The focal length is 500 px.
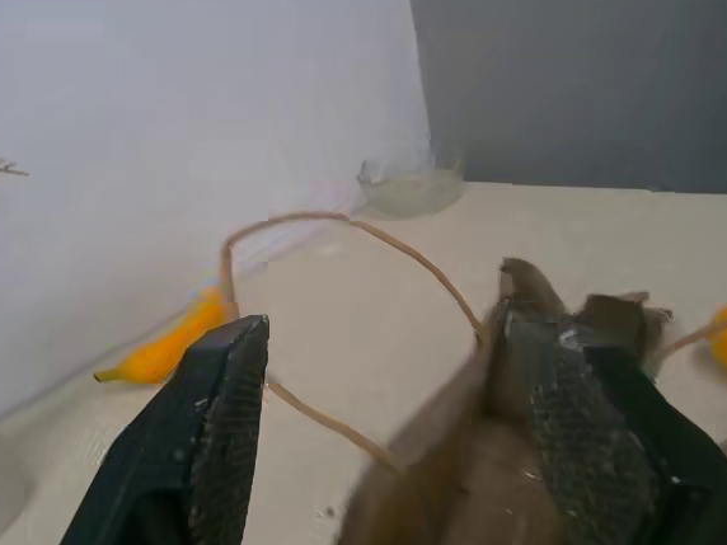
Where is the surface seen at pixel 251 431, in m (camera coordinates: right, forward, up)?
(-0.019, 0.082, -0.026)

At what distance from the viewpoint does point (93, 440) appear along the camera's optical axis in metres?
0.449

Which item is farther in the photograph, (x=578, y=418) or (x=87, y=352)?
(x=87, y=352)

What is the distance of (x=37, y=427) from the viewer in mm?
485

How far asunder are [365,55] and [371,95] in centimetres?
6.1

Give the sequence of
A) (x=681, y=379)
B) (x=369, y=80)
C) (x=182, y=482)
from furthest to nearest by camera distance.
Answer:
(x=369, y=80)
(x=681, y=379)
(x=182, y=482)

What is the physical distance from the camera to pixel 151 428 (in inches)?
2.55

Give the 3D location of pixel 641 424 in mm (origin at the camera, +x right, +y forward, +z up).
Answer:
(36, 65, -20)

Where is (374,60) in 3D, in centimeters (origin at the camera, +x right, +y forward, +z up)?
(1.7, 80.7, 33.8)

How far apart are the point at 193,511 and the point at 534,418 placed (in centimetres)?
6.3

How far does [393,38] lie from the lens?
82.6 centimetres

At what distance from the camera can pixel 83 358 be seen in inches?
22.42

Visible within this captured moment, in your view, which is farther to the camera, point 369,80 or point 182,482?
point 369,80

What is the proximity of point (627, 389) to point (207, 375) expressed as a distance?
6.0 cm

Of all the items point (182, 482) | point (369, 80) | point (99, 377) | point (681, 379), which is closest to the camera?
point (182, 482)

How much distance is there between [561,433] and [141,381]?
499mm

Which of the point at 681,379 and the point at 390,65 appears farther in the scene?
the point at 390,65

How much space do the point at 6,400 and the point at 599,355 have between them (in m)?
0.624

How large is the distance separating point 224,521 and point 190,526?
0.037ft

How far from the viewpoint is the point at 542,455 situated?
0.294 ft

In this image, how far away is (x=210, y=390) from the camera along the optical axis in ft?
0.229

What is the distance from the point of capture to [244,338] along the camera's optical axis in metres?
0.085

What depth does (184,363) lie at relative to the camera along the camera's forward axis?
0.077 metres
